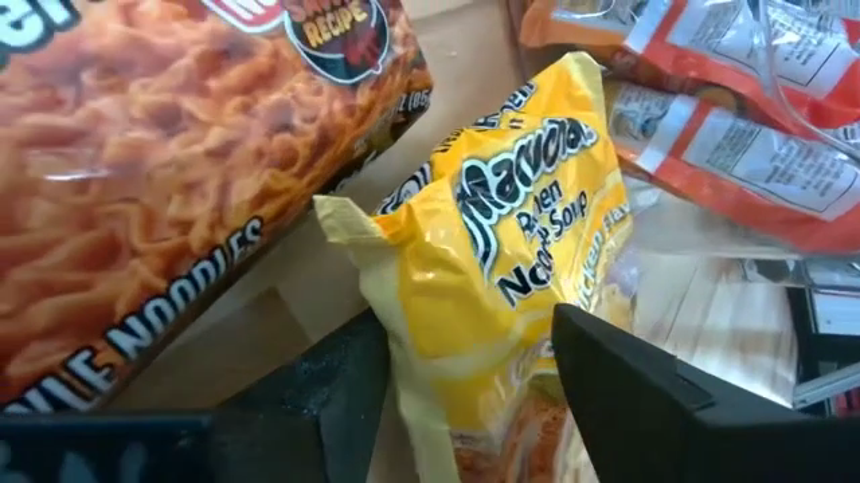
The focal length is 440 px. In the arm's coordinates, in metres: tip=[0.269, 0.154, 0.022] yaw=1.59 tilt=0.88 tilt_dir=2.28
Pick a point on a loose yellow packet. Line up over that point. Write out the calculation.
Loose yellow packet: at (518, 255)
Spot straight below the gripper: (473, 321)
Offset right in the picture ≈ -0.002 m
Offset up in the picture ≈ 0.015 m
Picture right, in the arm's axes = (cos(yaw), sin(yaw)) = (cos(1.59), sin(1.59)) = (-0.019, 1.000)
Picture up, in the arm's axes = (-sin(yaw), cos(yaw)) = (-1.000, -0.019)
Move = offset right · picture right + offset up · picture up = -0.002 · (-0.019, 1.000) + 0.015 · (-1.000, -0.019) = (-0.015, -0.002) m
Goal = tip + move = (0.269, 0.154) + (-0.015, -0.002) = (0.254, 0.152) m
Distance to move = √((-0.015)² + (-0.002)²) = 0.015 m
Lined up before the move (within 0.02 m)? 0.015 < 0.02, so yes
